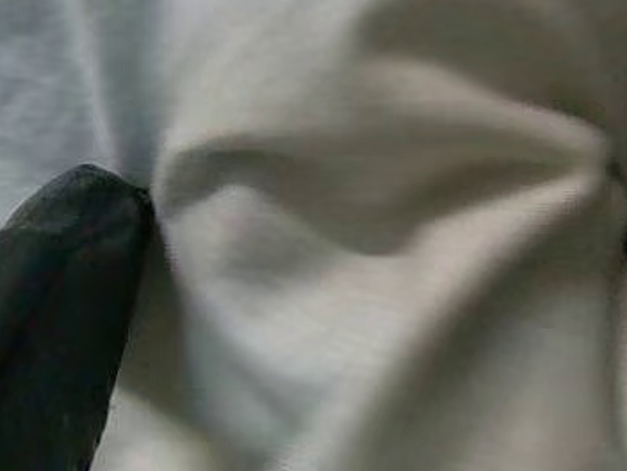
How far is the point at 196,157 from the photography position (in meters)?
0.082

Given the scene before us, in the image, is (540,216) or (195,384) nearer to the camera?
(540,216)

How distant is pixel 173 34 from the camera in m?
0.081

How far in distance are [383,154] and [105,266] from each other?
3.2 centimetres

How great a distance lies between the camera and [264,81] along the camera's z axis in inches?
2.92

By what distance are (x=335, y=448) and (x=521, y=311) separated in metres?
0.025

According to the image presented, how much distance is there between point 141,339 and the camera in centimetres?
10.0

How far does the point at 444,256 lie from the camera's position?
0.256 ft

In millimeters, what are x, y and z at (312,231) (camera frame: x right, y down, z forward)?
(0, -1, 82)

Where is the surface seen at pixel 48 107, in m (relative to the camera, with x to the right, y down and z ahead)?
(-0.036, -0.017, 0.099)

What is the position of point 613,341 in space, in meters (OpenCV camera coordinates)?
(0.035, 0.012, 0.085)

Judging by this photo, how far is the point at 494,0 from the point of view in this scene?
7.0cm

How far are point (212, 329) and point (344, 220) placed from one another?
0.89 inches

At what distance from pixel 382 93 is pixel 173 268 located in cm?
3.6

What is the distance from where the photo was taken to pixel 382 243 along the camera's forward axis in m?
0.081

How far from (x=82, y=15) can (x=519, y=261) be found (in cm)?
5.8

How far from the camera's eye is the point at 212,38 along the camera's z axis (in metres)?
0.077

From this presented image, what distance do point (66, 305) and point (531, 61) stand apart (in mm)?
54

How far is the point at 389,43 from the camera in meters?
0.069

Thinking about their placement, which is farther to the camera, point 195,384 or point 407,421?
point 195,384
